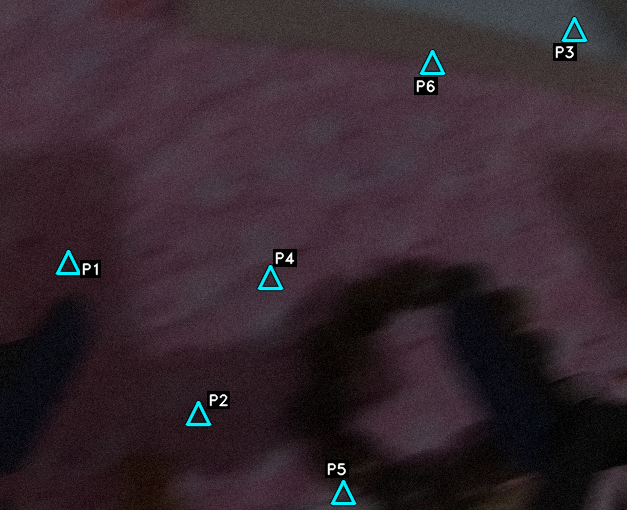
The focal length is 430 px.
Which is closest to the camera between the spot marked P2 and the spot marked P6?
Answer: The spot marked P2
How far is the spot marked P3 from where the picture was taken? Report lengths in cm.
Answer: 25.5 cm
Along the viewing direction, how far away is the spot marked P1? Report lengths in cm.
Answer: 14.1 cm
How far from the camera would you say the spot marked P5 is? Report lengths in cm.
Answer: 12.8 cm
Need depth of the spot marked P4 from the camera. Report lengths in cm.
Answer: 15.7 cm
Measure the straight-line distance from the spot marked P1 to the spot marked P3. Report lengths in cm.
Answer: 35.5 cm
